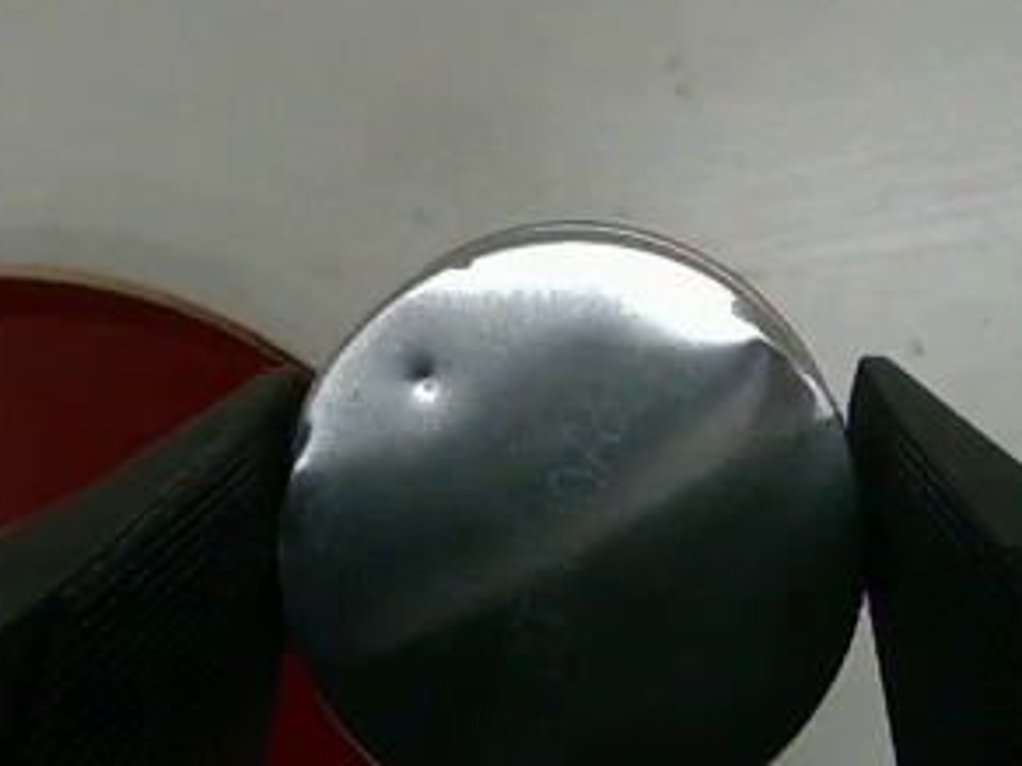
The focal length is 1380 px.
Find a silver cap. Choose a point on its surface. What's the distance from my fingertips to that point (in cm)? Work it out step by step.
Where the fingertips would meet: at (579, 396), depth ≈ 14.9 cm
Silver cap: at (568, 540), depth ≈ 13.2 cm
Ahead = object depth - fingertip depth = 13.2 - 14.9 = -1.7 cm
Right of the fingertips ≈ 0.0 cm
Down from the fingertips ≈ 1.2 cm
Straight-line distance = sqrt(ahead^2 + right^2 + down^2) = sqrt((-1.7)^2 + 0.0^2 + 1.2^2) = 2.1 cm
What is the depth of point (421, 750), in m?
0.132
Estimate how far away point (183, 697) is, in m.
0.107
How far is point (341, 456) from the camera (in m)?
0.133
